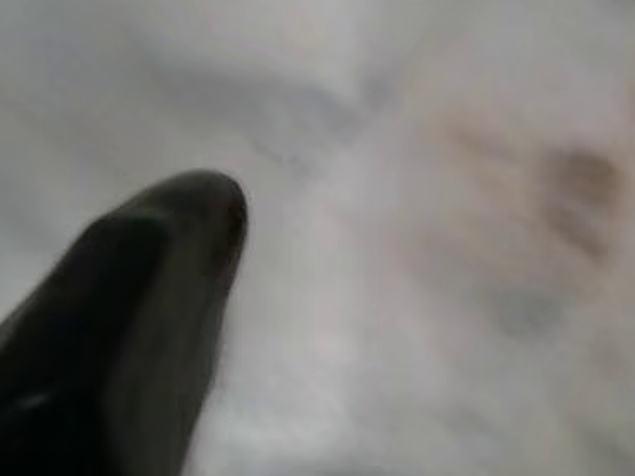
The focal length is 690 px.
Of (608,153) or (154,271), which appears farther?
(608,153)

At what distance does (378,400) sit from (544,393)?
0.560 feet

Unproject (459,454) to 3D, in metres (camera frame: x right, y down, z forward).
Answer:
(0.139, 0.212, 0.661)

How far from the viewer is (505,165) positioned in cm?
62.4

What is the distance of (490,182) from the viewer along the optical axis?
62.6cm

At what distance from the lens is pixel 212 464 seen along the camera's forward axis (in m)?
0.645

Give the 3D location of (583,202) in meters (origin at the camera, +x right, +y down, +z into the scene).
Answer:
(0.257, -0.034, 0.635)

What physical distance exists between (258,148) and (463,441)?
34.0cm

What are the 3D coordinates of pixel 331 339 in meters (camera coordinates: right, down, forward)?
(0.014, 0.095, 0.642)

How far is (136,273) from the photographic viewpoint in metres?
0.068

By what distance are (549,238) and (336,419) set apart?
10.43 inches

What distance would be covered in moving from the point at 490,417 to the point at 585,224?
210mm

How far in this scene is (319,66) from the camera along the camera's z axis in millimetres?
614

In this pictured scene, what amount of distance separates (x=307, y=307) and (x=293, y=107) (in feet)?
0.600

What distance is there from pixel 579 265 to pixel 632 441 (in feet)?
0.698

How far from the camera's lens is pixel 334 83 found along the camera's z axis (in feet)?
2.024

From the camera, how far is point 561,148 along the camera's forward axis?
626 mm

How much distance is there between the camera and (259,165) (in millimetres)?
625

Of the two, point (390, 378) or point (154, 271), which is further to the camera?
point (390, 378)

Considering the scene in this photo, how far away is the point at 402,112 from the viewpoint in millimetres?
611

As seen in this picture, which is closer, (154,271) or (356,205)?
(154,271)
